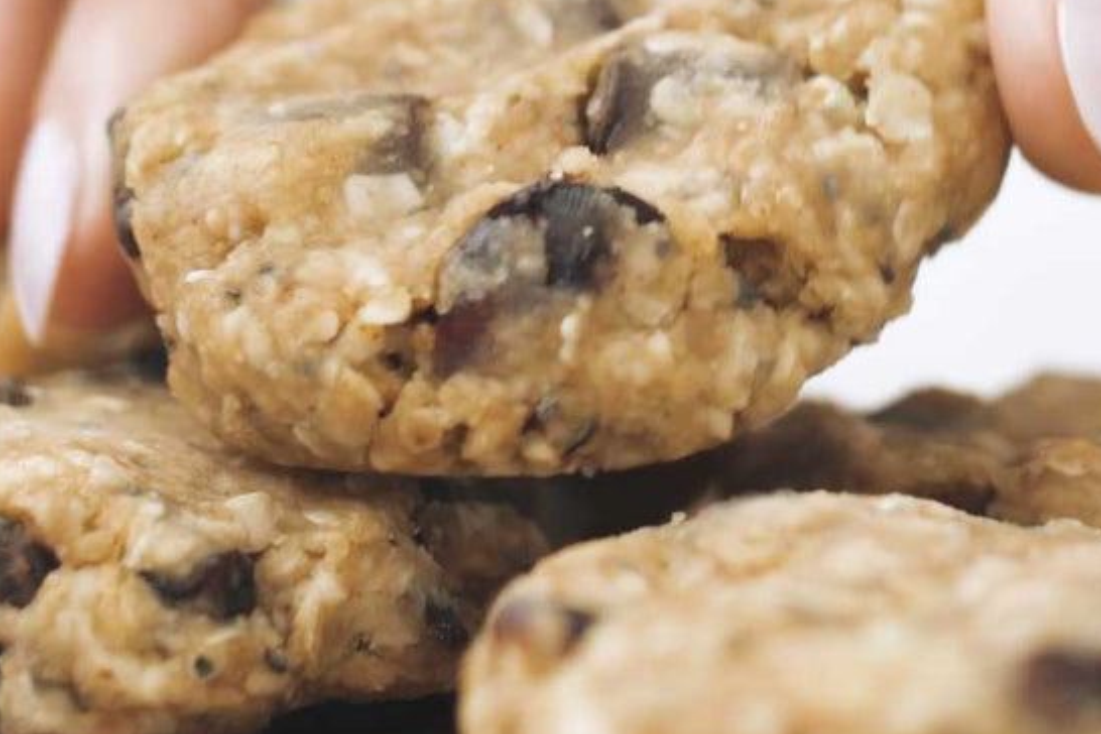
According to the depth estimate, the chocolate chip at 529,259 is 24.2 centimetres from the camera.
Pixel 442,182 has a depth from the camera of 25.4 centimetres.
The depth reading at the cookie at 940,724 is 19.9 centimetres.
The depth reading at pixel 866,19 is 25.5 centimetres.
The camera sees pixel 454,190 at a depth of 25.3 centimetres.
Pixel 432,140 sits 25.6 centimetres from the camera.
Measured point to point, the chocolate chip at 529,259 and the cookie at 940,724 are 5.6 centimetres apart.
